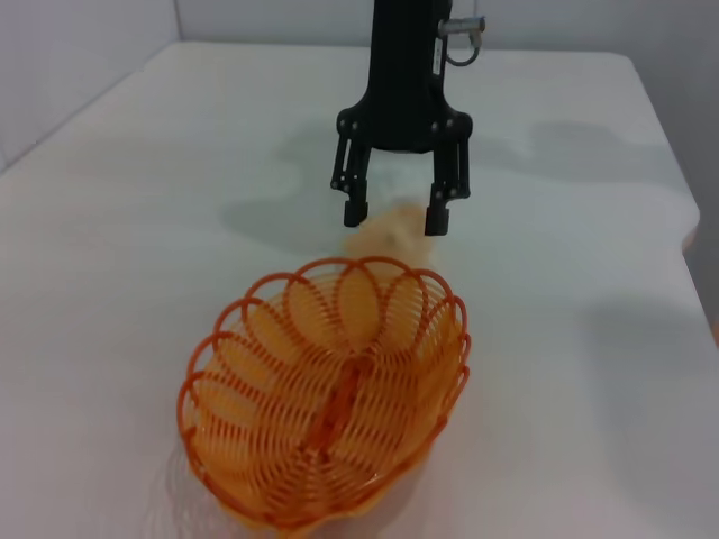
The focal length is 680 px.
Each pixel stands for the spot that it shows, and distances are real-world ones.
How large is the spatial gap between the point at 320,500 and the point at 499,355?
15.0cm

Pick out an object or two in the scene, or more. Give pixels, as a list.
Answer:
- pastry (382, 238)

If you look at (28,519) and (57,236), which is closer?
(28,519)

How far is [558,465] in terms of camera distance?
0.345 m

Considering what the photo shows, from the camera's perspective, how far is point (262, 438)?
13.67 inches

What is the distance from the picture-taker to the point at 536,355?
41.2cm

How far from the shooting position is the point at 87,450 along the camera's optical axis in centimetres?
35.7

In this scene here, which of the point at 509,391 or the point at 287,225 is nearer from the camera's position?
the point at 509,391

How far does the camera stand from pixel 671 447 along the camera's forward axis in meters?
0.355

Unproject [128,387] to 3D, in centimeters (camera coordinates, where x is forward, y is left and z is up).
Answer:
(39.4, 12.8, -6.6)

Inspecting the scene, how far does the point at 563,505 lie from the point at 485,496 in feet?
0.118

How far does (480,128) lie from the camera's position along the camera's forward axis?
2.249 ft

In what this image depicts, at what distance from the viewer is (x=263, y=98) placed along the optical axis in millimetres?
756

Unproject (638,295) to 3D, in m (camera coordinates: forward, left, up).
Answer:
(0.459, -0.190, -0.015)

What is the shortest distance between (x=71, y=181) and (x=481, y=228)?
0.355 metres

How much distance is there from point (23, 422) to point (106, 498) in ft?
0.251

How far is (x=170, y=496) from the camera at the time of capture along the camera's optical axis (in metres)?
0.333

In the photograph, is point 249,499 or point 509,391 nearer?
point 249,499
